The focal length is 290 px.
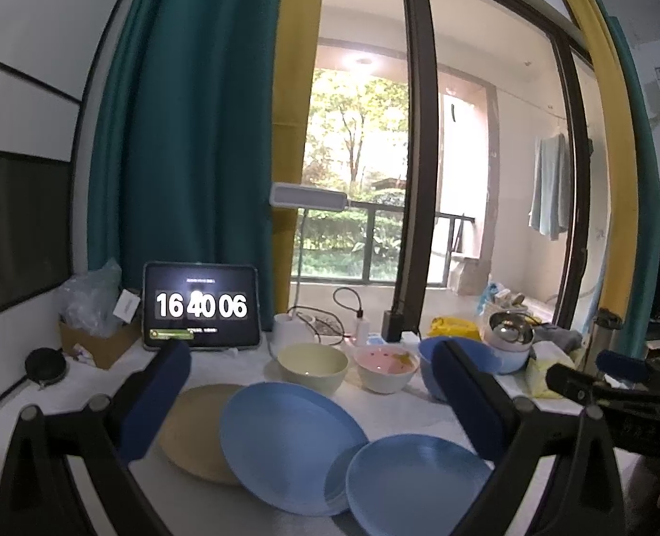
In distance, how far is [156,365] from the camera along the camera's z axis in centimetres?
8.1

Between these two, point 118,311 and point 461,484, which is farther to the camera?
point 118,311

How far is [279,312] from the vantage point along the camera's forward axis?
0.659 m

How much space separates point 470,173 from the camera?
2188 mm

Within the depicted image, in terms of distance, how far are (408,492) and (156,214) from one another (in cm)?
66.5

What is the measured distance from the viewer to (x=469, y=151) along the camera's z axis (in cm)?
213.9

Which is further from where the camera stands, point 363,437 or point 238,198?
point 238,198

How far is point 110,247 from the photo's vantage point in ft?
1.724

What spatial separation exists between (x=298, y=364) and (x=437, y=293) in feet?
7.121

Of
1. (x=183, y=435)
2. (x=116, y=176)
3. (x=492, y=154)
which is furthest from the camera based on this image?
(x=492, y=154)

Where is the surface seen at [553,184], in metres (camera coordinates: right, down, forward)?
(1.500, -0.534, 1.459)

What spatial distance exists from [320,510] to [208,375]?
0.321 m

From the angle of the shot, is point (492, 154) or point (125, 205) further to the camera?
point (492, 154)

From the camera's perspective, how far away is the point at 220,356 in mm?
531

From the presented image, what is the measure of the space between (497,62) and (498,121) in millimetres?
620

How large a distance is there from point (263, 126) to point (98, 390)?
560 millimetres

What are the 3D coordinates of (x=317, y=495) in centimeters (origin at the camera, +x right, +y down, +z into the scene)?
(-0.8, 24.4, 24.3)

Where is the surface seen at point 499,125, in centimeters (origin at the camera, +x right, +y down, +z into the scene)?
(153.0, -123.7, 204.1)

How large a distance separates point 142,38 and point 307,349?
2.560 ft

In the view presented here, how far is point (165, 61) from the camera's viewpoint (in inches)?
17.30

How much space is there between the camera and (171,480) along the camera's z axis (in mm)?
224

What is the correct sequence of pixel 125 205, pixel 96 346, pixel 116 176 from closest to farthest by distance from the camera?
pixel 96 346, pixel 116 176, pixel 125 205

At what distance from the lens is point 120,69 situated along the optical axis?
0.395 m
